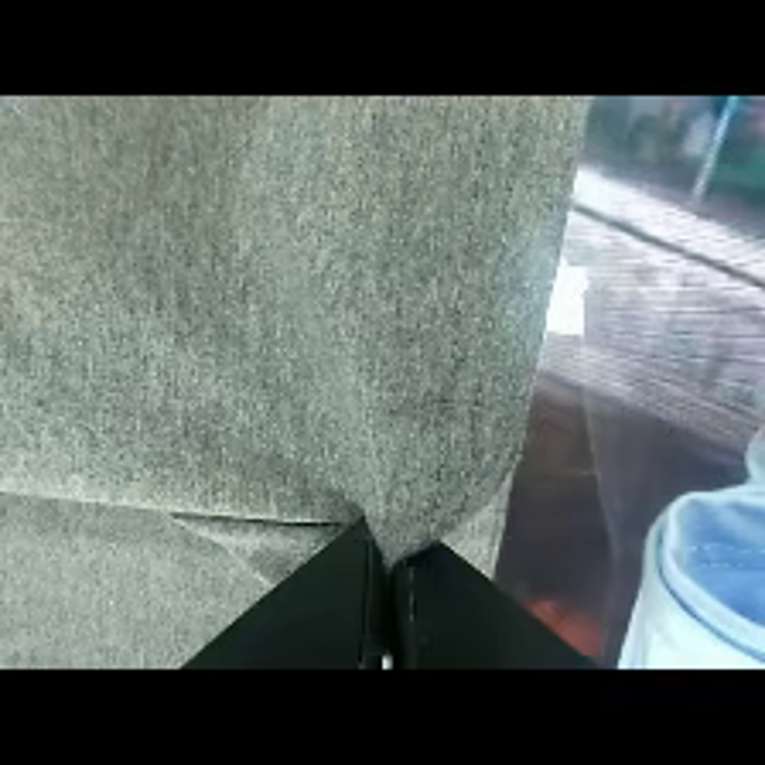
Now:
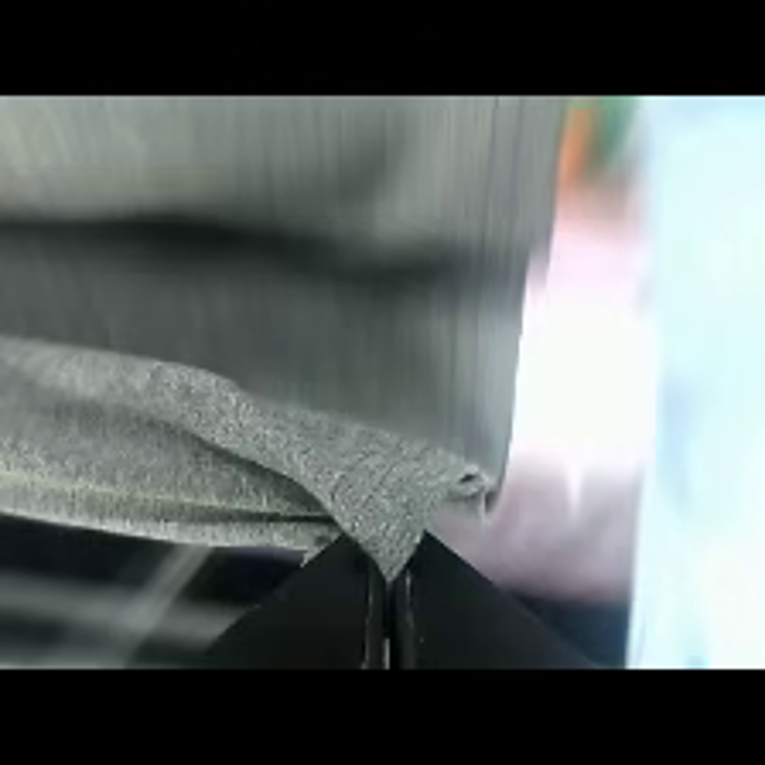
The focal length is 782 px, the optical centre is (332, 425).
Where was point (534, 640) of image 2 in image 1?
on the gripper
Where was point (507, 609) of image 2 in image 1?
on the gripper
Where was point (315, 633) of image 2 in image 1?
on the gripper
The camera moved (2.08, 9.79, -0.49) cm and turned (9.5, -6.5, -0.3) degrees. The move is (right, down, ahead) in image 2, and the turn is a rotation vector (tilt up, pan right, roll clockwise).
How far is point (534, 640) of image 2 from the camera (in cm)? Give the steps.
Same point in image 1: it moves with the camera, so can't triangulate
Estimated depth ≈ 10.8 cm
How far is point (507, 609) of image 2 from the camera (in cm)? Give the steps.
Same point in image 1: it moves with the camera, so can't triangulate
Estimated depth ≈ 11.9 cm
